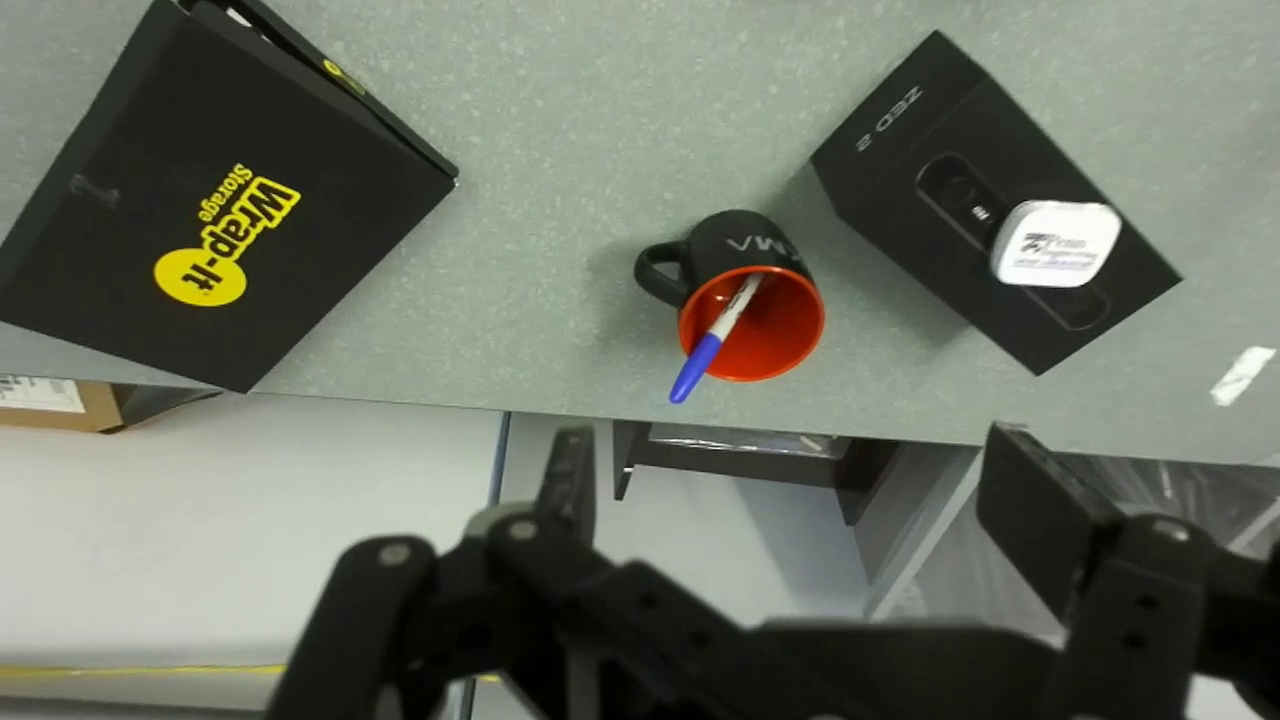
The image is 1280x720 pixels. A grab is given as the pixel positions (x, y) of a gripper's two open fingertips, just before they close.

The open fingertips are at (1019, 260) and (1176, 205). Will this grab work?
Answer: No

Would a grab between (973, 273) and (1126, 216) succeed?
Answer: Yes

